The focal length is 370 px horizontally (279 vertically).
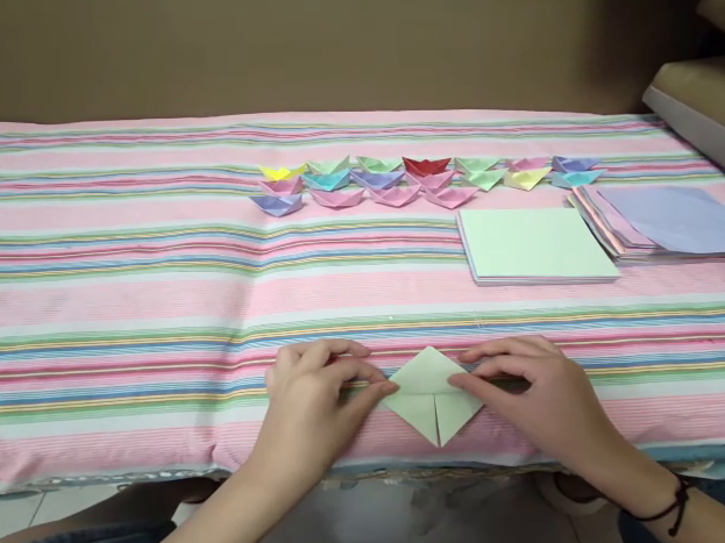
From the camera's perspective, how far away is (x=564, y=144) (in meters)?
0.568

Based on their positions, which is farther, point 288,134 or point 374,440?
point 288,134

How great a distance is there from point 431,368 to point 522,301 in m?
0.128

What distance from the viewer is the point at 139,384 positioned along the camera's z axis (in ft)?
1.044

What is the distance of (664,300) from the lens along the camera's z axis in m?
0.345

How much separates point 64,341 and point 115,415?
104mm

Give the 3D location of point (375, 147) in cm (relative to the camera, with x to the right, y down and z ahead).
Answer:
(2.2, -25.5, 57.2)

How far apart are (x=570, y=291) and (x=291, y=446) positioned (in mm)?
302

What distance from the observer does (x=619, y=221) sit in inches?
15.22

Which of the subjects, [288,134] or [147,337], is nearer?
[147,337]

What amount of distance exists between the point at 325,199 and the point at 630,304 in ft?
1.194

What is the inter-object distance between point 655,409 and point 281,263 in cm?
37.4

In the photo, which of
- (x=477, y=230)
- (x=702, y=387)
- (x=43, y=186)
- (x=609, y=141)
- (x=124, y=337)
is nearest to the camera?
(x=702, y=387)

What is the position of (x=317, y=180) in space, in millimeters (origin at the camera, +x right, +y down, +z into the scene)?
(-59, -161, 497)

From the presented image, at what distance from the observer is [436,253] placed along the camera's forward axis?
407 mm

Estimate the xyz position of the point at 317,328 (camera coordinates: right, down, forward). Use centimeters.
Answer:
(-4.2, 7.1, 35.8)

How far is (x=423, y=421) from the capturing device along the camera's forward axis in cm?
28.2

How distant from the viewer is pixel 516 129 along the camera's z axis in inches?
24.34

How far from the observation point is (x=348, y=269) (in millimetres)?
394

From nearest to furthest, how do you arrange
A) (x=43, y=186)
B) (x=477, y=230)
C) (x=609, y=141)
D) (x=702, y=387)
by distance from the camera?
(x=702, y=387), (x=477, y=230), (x=43, y=186), (x=609, y=141)

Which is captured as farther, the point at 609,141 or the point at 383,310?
the point at 609,141

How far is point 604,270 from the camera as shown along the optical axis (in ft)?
1.187

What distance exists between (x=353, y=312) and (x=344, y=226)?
0.155 metres
